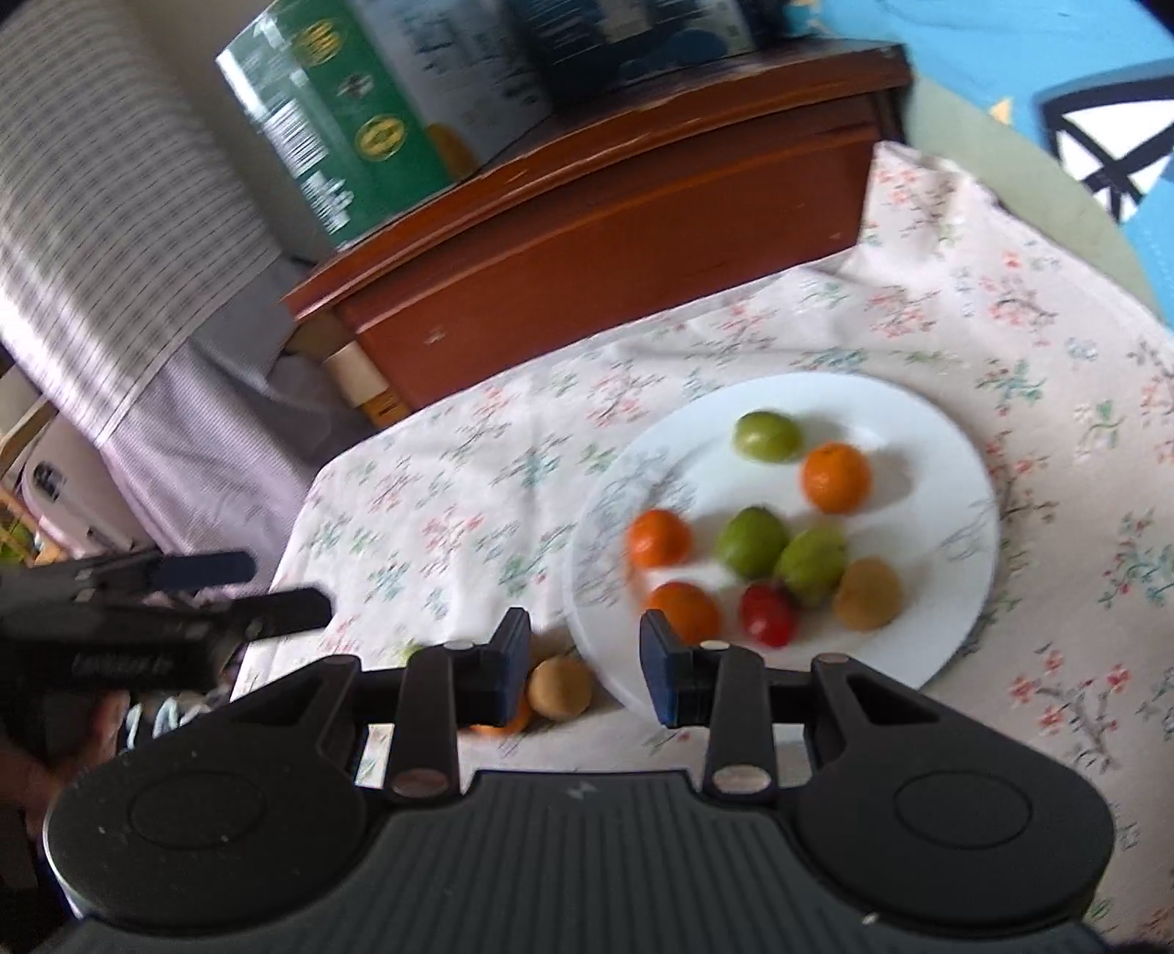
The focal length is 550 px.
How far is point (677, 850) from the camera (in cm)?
4.6
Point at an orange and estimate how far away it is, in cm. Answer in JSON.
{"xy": [837, 475], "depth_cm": 22.1}
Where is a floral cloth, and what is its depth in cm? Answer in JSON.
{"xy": [442, 525], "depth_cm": 37.1}
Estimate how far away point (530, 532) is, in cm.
32.6
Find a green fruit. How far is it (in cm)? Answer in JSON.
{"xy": [752, 541], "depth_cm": 22.0}
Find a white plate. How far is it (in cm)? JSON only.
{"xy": [931, 514], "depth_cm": 20.6}
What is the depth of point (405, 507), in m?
0.408
